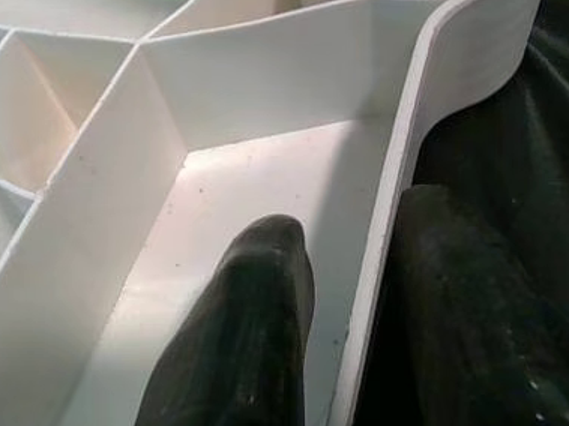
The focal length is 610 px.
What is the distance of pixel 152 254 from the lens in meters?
0.140

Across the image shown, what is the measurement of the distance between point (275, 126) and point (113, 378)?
0.067 m

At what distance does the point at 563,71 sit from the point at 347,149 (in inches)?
2.13

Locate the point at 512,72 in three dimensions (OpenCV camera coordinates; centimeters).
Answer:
(5.2, -3.2, 13.6)

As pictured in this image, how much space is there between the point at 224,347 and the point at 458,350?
25mm

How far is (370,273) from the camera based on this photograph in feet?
0.259

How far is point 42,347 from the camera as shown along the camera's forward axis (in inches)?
4.49

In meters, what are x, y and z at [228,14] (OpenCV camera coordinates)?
(-0.014, -0.051, 0.153)

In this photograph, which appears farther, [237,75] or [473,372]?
[237,75]

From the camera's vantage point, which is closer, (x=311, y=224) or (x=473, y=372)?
(x=473, y=372)

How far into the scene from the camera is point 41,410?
115 millimetres

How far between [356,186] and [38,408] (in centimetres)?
7.5

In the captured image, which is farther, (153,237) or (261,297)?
(153,237)

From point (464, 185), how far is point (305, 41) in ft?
0.152

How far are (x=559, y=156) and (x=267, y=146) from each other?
66mm

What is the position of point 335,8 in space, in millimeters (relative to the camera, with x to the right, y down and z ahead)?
(11, -42, 123)

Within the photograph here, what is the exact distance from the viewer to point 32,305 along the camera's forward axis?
0.111 meters

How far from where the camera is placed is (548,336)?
6.3 cm

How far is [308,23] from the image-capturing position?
12.6 cm

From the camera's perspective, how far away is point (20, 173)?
138 millimetres

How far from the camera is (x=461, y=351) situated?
0.065 metres
